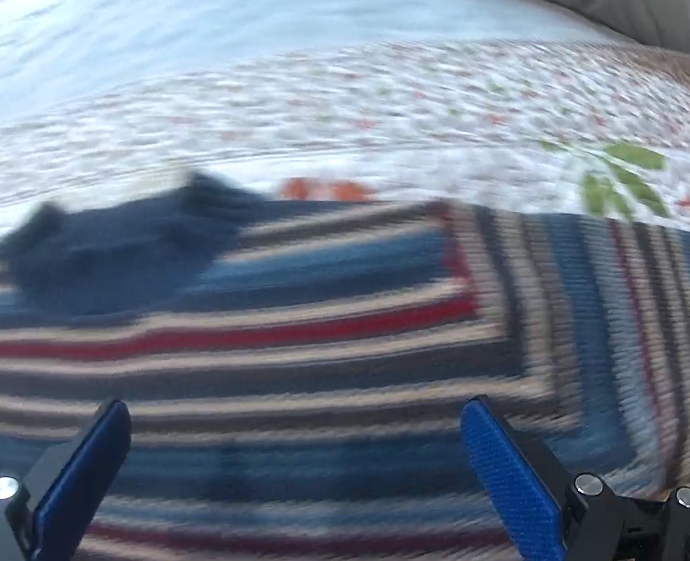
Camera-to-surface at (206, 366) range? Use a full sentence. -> The surface at (206, 366) lies at roughly 182 millimeters from the camera.
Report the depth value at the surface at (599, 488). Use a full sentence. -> The distance from the camera to the surface at (599, 488) is 69 millimeters.
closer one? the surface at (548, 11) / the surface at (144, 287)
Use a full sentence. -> Weighing the surface at (548, 11) against the surface at (144, 287) for camera distance, the nearer is the surface at (144, 287).
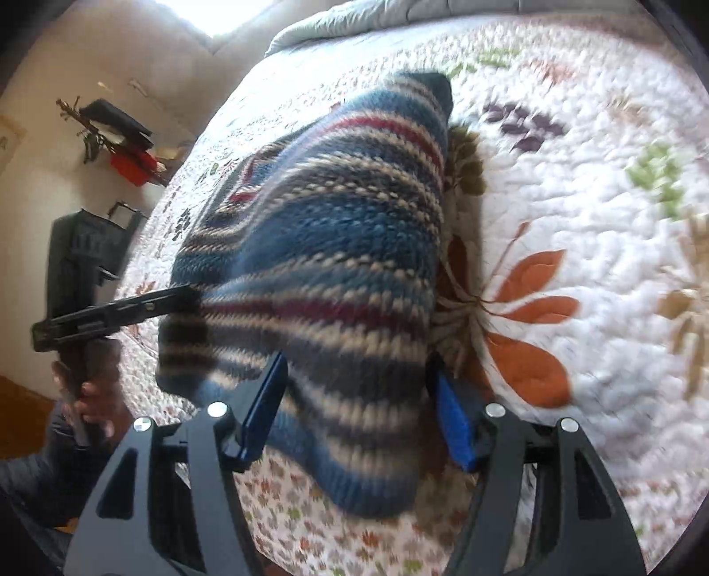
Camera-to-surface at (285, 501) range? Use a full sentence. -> The surface at (285, 501) lies at roughly 161 millimeters from the camera.
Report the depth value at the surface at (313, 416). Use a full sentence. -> The distance from the camera to the surface at (313, 416) is 109 millimeters.
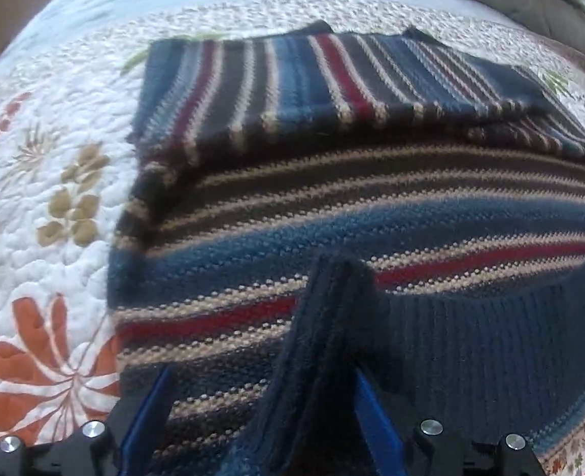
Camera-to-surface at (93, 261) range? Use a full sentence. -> The surface at (93, 261) lies at roughly 158 millimeters from the camera.
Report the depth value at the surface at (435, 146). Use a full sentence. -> The distance from the camera to the surface at (435, 146) is 207 millimeters.
